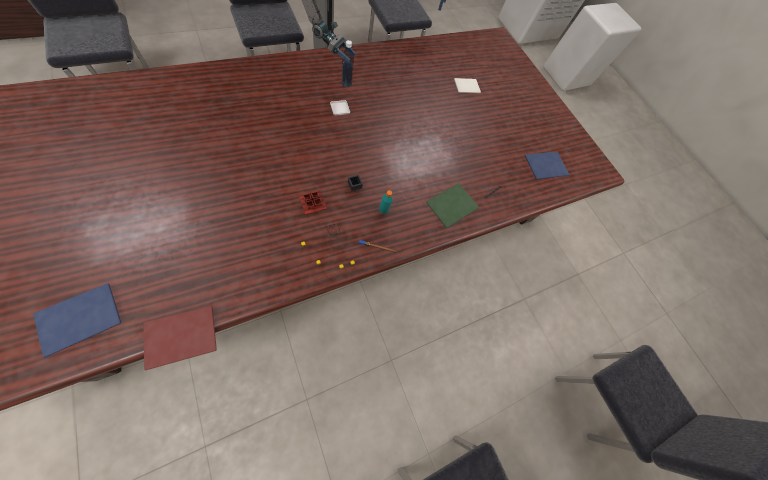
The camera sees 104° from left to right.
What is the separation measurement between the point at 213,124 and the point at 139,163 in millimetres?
432

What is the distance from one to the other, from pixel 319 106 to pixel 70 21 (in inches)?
81.74

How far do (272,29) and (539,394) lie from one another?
357.8 cm

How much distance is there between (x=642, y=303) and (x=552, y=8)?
11.069ft

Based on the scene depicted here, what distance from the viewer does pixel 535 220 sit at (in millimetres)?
2777

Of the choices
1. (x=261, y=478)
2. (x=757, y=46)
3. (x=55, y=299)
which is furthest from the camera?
(x=757, y=46)

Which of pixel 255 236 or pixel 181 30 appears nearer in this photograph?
pixel 255 236

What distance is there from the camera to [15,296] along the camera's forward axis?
1252mm

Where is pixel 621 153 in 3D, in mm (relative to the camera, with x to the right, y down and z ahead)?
(2641, -962, 3339)

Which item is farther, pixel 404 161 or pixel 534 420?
pixel 534 420

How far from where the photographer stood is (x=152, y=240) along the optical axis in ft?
4.70

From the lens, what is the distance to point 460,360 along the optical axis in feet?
7.12

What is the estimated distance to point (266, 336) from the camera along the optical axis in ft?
6.64

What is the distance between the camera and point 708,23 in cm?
309.4

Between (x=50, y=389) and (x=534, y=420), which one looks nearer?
(x=50, y=389)

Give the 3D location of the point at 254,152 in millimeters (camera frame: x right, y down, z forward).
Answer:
(-739, -499, 1714)

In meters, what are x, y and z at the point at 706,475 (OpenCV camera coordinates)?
(1.519, 1.109, 1.414)

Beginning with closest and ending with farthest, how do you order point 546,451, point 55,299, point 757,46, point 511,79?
point 55,299
point 546,451
point 511,79
point 757,46

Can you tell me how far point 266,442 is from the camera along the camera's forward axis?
1796 mm

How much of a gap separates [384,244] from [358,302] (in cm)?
76.1

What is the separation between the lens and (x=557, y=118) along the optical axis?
226.2cm

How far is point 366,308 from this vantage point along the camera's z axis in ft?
7.24

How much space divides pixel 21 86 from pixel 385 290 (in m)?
2.42
